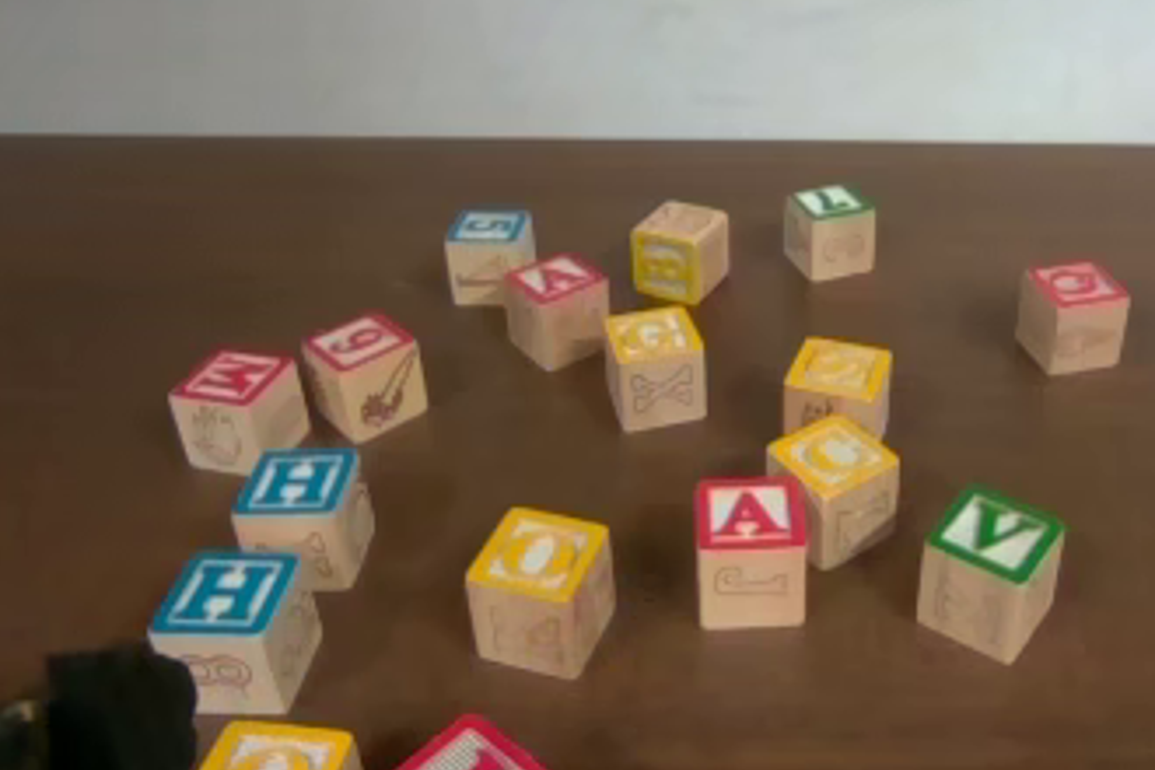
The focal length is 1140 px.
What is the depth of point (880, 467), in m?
0.340
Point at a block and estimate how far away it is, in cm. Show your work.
Location: (750, 551)
Edge pixels: (748, 481), (756, 628)
Apparent size = sqrt((756 - 748)**2 + (628 - 481)**2) = 147 px
True size ~ 4.1 cm
Distance = focal length * true size / apparent size = 1140 * 4.1 / 147 = 31.8 cm
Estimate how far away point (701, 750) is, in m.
0.289
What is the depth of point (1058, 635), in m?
0.322
